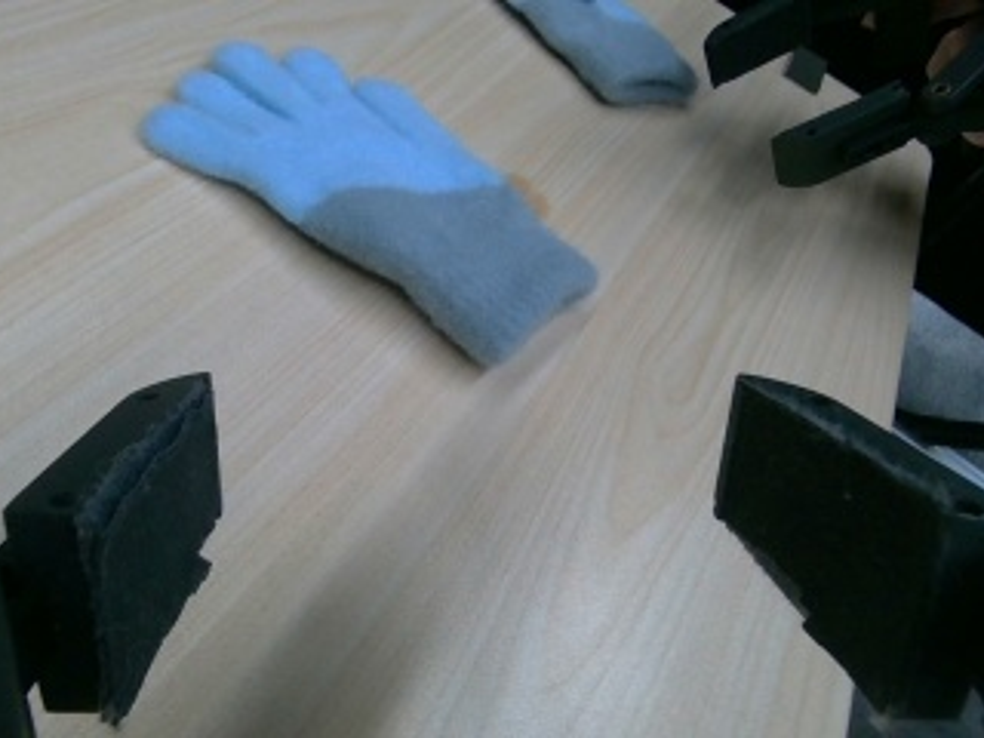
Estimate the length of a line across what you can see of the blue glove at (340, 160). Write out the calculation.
Physical size ≈ 13.0 cm
Endpoints: (203, 71), (564, 306)
Apparent size = √((564 − 203)² + (306 − 71)²) = 431 px
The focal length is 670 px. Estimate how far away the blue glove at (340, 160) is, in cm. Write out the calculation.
Distance = focal length × physical size / apparent size = 670 × 13.0 / 431 = 20.2 cm
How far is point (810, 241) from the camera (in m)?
0.27
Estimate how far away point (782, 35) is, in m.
0.27
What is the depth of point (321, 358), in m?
0.17
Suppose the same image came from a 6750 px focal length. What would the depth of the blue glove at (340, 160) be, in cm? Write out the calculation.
Distance = focal length × physical size / apparent size = 6750 × 13.0 / 431 = 203.6 cm
